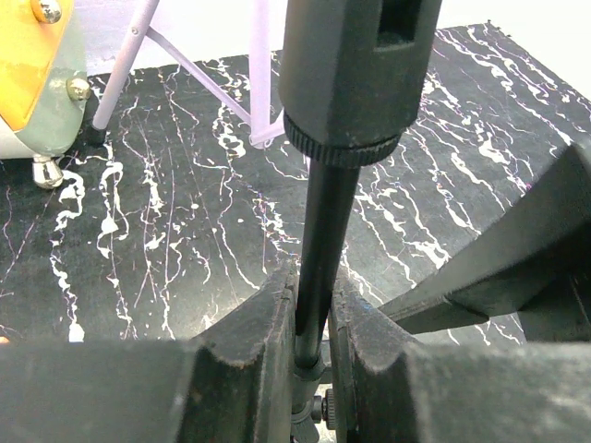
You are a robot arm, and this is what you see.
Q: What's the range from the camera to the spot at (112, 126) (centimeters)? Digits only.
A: 46.8
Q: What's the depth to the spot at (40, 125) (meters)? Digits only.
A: 0.345
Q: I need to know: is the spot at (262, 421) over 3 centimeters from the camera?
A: yes
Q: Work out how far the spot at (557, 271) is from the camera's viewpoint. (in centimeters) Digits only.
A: 13.2
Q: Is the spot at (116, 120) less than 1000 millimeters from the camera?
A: yes
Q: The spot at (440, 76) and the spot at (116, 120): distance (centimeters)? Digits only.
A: 45.0
